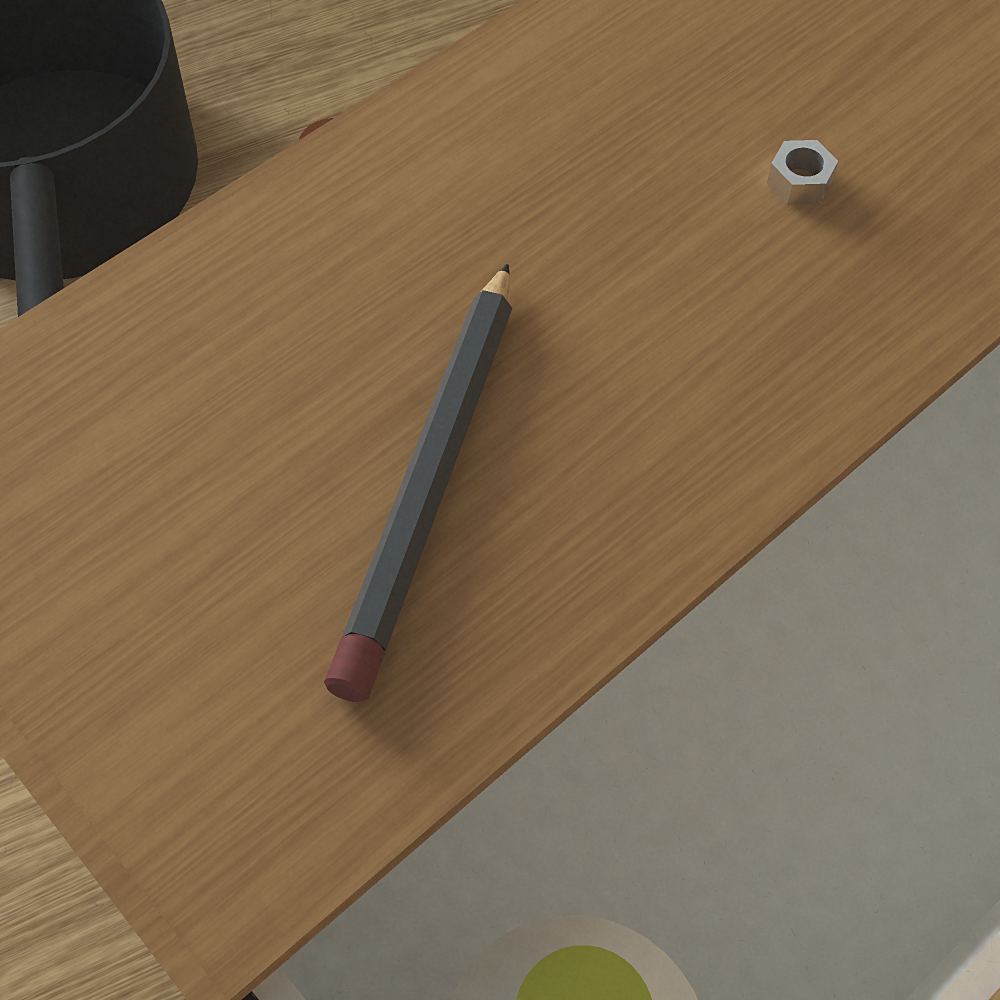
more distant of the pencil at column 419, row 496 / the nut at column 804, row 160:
The nut
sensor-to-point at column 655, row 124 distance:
42cm
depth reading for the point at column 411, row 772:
32cm
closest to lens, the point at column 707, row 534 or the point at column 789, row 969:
The point at column 707, row 534
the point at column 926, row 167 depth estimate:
41cm
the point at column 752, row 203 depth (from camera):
40cm
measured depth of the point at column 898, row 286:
39cm
